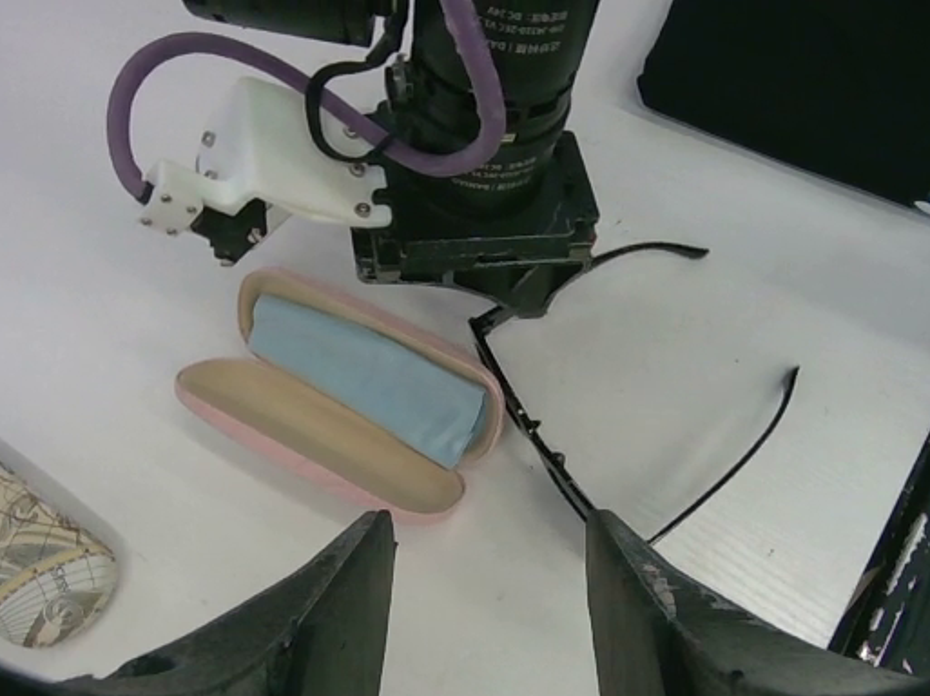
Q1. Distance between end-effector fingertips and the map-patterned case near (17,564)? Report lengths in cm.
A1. Roughly 30.3 centimetres

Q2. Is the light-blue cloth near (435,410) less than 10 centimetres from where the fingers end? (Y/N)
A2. N

